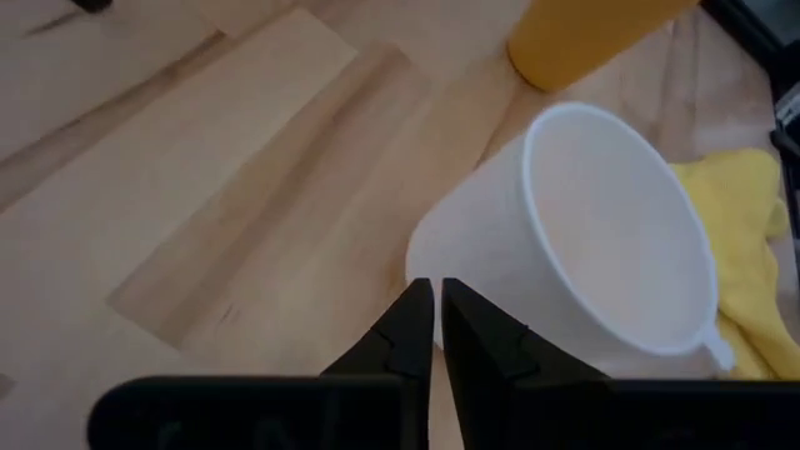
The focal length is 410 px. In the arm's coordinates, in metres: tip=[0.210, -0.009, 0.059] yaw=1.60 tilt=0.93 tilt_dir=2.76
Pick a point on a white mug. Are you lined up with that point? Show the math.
White mug: at (565, 231)
Spot straight below the gripper: (348, 346)
Gap right in the image ≈ 0.070 m
Gap up in the image ≈ 0.042 m
Image right, in the arm's axes = (cos(yaw), sin(yaw)) = (cos(1.60), sin(1.60)) = (-0.029, 1.000)
Image up, in the arm's axes = (-sin(yaw), cos(yaw)) = (-1.000, -0.029)
Move = gap right × image right + gap up × image up = 0.070 × (-0.029, 1.000) + 0.042 × (-1.000, -0.029) = (-0.044, 0.069) m
Target = tip + move = (0.210, -0.009) + (-0.044, 0.069) = (0.166, 0.060) m
Distance to move = √((-0.044)² + 0.069²) = 0.082 m
Lined up (within 0.02 m)? 0.082 ≥ 0.02, so no
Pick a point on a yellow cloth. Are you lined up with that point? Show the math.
Yellow cloth: at (731, 180)
Spot straight below the gripper: (348, 346)
Gap right in the image ≈ 0.292 m
Gap up in the image ≈ 0.143 m
Image right, in the arm's axes = (cos(yaw), sin(yaw)) = (cos(1.60), sin(1.60)) = (-0.029, 1.000)
Image up, in the arm's axes = (-sin(yaw), cos(yaw)) = (-1.000, -0.029)
Move = gap right × image right + gap up × image up = 0.292 × (-0.029, 1.000) + 0.143 × (-1.000, -0.029) = (-0.151, 0.288) m
Target = tip + move = (0.210, -0.009) + (-0.151, 0.288) = (0.059, 0.279) m
Distance to move = √((-0.151)² + 0.288²) = 0.325 m
Lined up (within 0.02 m)? 0.325 ≥ 0.02, so no
